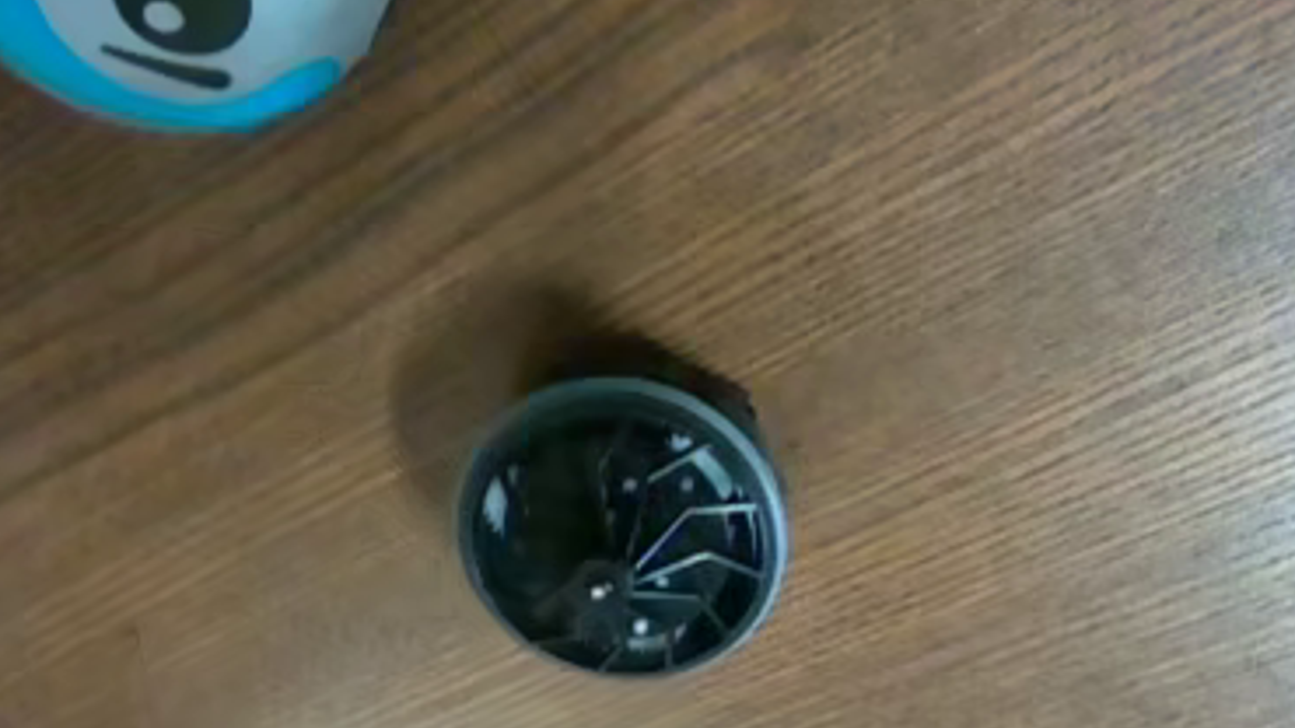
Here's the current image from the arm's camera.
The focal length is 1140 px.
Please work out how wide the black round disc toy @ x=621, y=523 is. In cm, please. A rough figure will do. That'd be about 5 cm.
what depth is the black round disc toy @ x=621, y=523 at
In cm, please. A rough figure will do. Roughly 17 cm from the viewpoint.
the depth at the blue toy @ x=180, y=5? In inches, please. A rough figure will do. Roughly 5 in.
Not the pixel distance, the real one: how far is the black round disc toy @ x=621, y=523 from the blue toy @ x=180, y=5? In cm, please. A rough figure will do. I get 9 cm.
